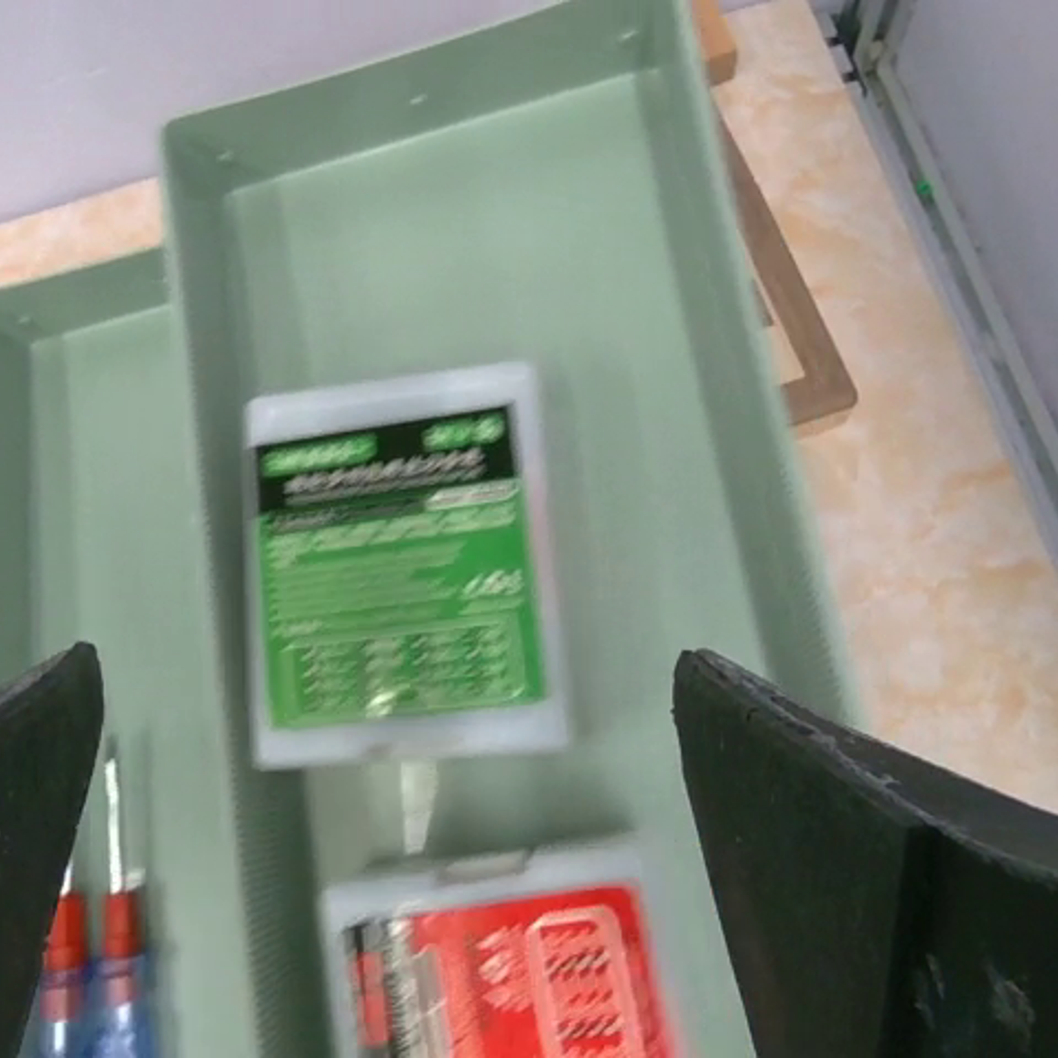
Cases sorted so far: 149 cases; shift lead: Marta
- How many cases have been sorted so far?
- So far, 149 cases have been sorted.
- Is the green box at column 402, row 563's width under 200 mm? Reply YES or NO.
- YES
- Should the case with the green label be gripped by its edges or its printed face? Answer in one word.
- Edges
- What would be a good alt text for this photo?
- Two flat cases, one with a green label and one with a red label, lie in a pale green tray between dark gripper fingers.
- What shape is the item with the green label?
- A flat rectangle
